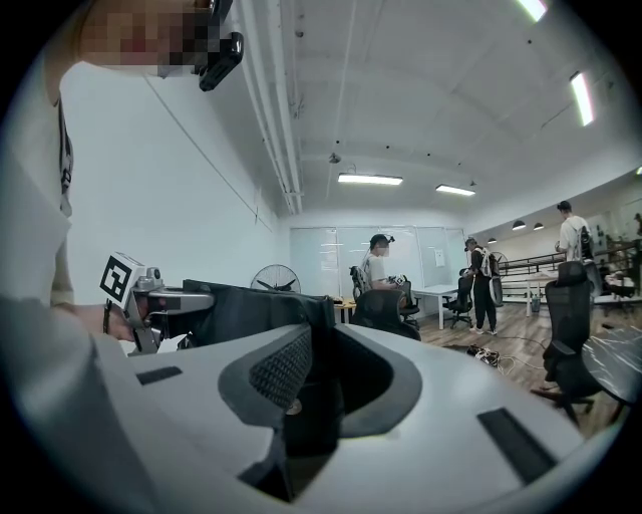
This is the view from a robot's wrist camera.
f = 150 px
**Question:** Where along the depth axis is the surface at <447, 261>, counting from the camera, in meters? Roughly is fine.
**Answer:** Estimated at 3.85 meters.

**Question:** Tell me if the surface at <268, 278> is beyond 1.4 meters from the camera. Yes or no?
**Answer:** yes

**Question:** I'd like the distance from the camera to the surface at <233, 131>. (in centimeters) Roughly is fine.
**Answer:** About 133 centimeters from the camera.

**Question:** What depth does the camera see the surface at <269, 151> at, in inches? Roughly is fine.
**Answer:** The depth is 66 inches.

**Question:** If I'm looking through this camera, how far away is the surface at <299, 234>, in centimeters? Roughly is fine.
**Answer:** Around 372 centimeters.

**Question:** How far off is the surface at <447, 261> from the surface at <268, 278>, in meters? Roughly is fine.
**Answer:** It comes to 4.95 meters.

